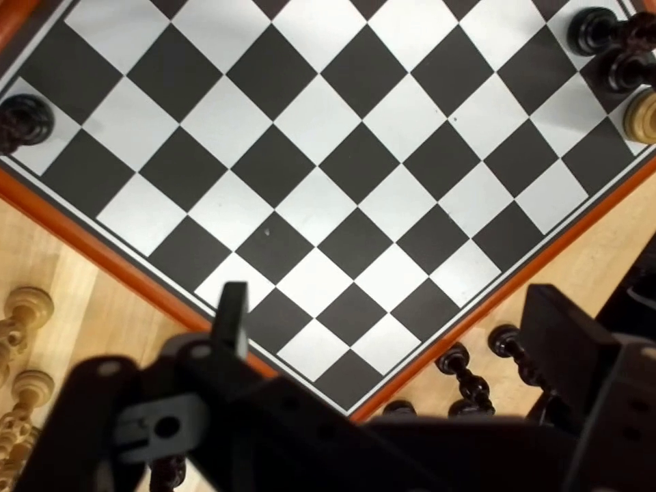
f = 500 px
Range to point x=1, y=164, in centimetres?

About 28.0cm.

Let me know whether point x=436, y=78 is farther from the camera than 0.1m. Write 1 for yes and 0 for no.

1

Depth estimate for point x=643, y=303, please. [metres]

It's about 1.690m away.

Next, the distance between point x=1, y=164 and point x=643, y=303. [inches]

About 73.6in.

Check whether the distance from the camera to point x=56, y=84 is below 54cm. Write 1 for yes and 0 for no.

1

